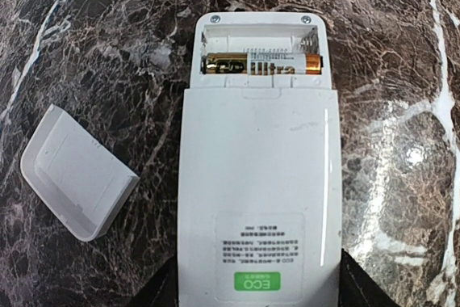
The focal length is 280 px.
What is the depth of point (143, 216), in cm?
10.1
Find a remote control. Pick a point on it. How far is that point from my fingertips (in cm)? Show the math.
Where the fingertips would meet: at (257, 268), depth ~ 9.2 cm
Remote control: at (258, 194), depth ~ 8.5 cm
Forward = object depth - fingertip depth = 8.5 - 9.2 = -0.7 cm
Right of the fingertips ~ 0.0 cm
Down from the fingertips ~ -3.1 cm
Straight-line distance = sqrt(forward**2 + right**2 + down**2) = sqrt((-0.7)**2 + 0.0**2 + (-3.1)**2) = 3.2 cm
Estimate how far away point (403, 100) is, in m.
0.110
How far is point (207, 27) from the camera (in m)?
0.103
